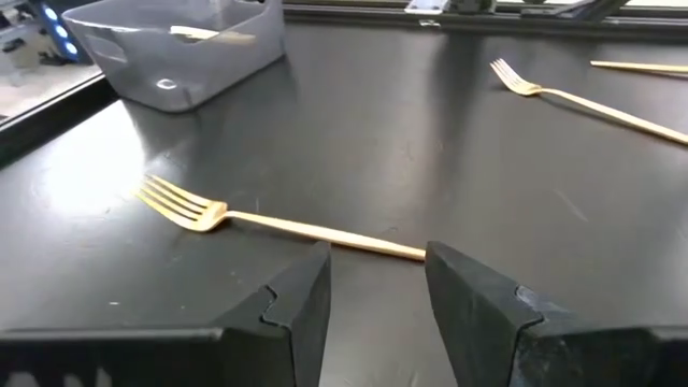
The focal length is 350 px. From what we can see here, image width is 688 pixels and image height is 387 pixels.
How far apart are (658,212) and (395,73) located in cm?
25.9

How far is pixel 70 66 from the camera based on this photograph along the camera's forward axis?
9.001 feet

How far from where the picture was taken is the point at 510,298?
0.068m

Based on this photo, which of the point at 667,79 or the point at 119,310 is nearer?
the point at 119,310

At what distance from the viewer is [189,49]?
0.323 metres

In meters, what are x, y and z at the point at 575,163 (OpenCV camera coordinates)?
(0.166, -0.024, 0.251)

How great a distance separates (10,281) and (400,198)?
0.247 metres

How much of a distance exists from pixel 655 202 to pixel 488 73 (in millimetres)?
202

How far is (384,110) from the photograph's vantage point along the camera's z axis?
1.065ft

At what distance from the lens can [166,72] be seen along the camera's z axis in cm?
32.0

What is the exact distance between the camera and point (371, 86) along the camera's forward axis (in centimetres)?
36.1

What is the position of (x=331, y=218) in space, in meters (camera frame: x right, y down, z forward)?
(-0.010, 0.014, 0.229)

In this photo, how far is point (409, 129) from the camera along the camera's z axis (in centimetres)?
29.8

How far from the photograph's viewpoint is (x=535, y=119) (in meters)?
0.296

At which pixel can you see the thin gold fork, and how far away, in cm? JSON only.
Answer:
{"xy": [274, 219], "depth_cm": 22.7}

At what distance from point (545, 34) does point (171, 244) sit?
0.470 meters

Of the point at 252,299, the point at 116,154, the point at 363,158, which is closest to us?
the point at 252,299

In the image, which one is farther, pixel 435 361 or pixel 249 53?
pixel 249 53
